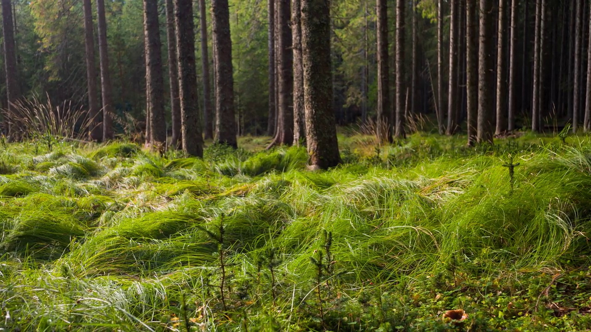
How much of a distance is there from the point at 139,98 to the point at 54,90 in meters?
5.23

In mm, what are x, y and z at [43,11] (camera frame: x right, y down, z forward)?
(-9835, -6020, 19016)

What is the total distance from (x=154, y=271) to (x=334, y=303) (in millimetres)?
1457

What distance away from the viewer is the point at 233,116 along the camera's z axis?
12008 millimetres

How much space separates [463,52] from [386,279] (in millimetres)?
21374

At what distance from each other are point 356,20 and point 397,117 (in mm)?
7327

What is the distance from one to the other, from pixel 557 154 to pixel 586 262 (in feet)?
4.71

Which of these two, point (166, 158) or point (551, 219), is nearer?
point (551, 219)

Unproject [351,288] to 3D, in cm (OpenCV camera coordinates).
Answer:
(37, 80, 319)

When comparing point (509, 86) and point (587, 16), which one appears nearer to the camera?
point (509, 86)

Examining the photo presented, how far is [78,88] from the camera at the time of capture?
27844 mm

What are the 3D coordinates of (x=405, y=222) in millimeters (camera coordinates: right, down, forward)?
(880, 450, 3914)

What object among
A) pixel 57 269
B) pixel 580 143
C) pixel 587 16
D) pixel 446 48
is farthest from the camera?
pixel 446 48

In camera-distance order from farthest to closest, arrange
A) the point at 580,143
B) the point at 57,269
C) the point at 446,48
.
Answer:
the point at 446,48, the point at 580,143, the point at 57,269

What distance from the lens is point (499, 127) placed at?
13.3 m

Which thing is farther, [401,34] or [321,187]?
[401,34]

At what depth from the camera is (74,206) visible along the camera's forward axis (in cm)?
499

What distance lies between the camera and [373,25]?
2927cm

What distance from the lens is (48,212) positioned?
4.61m

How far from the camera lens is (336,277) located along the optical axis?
315 cm

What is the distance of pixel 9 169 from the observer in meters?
7.60

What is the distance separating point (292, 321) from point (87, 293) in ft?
4.02

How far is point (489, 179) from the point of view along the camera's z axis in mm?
4270
